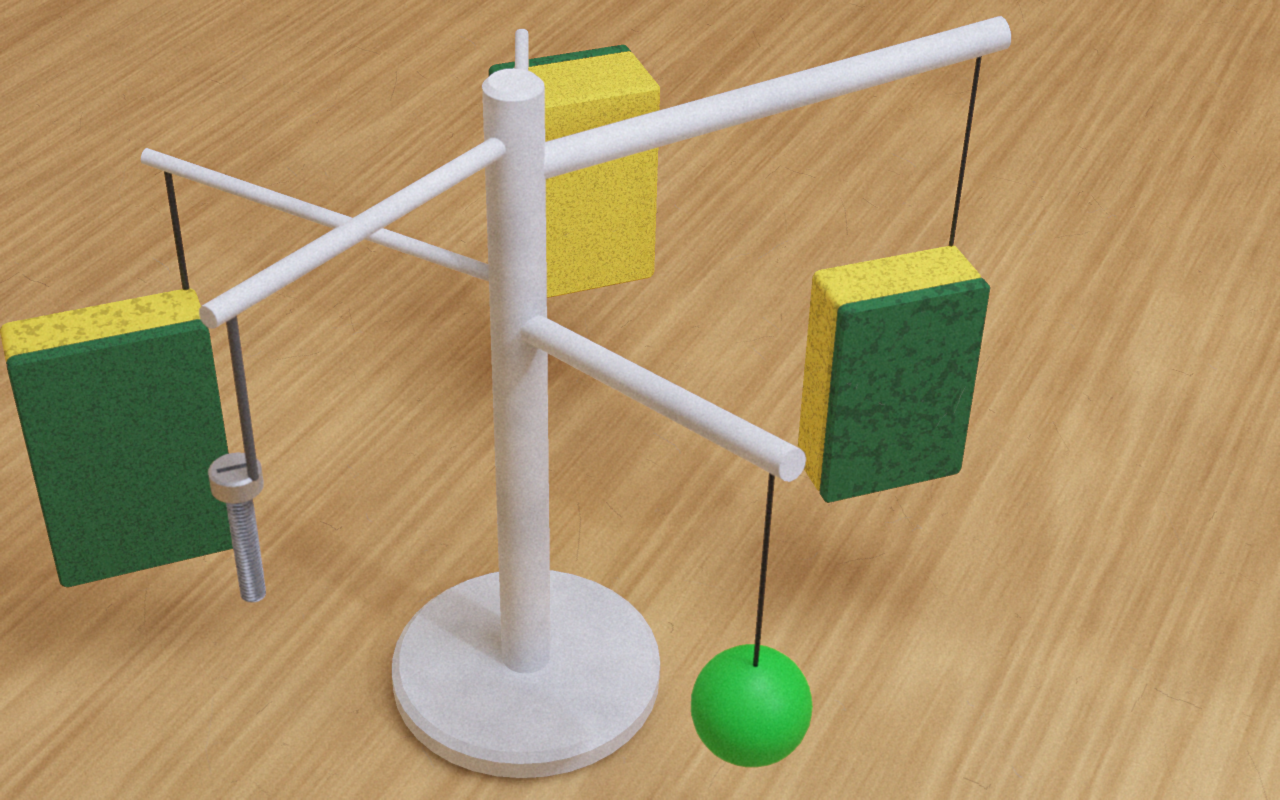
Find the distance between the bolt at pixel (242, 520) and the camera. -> 54.2 cm
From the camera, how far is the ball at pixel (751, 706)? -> 58.0 cm
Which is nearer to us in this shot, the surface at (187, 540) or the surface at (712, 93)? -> The surface at (187, 540)
